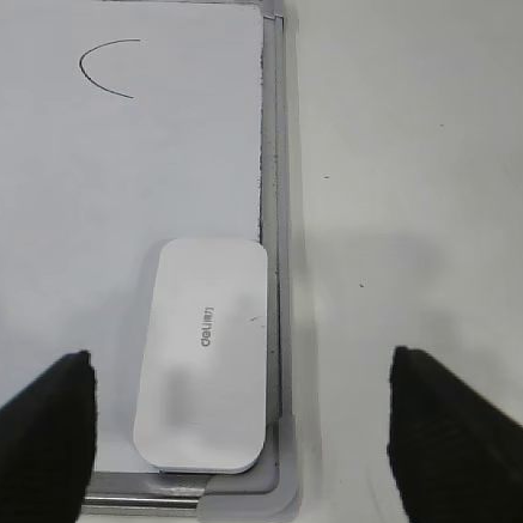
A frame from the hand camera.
**Question:** would the flat white plastic eraser at (205,356) be more than 84 millimeters across
(yes/no)
**Answer:** no

